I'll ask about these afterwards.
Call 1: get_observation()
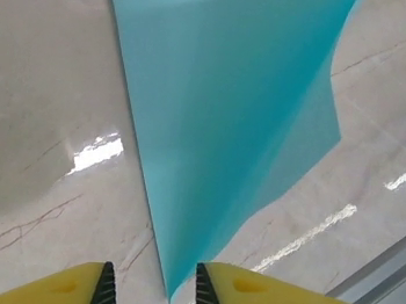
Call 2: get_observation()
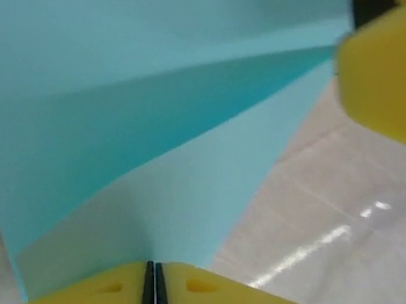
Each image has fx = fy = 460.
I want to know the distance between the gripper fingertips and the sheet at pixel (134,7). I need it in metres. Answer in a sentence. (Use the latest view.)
It measures 0.064 m.
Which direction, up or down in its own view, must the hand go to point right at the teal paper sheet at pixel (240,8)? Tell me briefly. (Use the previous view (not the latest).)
Up in the wrist-cam view.
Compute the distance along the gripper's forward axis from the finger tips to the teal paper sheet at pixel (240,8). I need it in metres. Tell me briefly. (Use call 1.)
Looks like 0.077 m.
